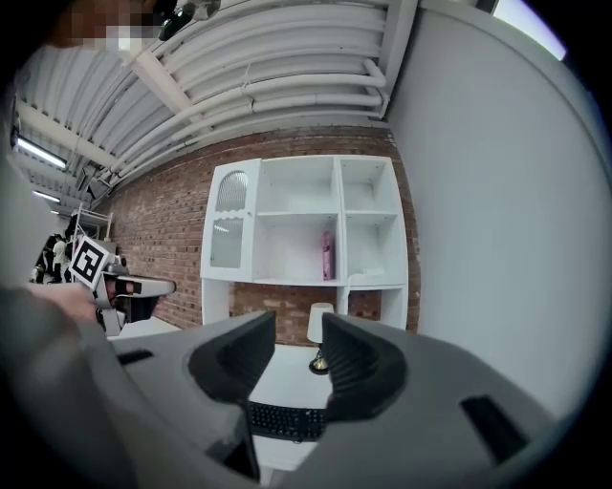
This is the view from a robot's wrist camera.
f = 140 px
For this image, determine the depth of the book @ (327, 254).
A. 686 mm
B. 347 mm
A
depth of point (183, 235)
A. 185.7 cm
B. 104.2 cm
B
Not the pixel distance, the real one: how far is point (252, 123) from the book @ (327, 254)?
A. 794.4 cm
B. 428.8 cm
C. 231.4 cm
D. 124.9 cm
D
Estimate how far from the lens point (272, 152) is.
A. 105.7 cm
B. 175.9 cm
A
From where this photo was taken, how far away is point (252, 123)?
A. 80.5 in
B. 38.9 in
B
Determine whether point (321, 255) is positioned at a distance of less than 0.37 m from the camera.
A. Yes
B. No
B
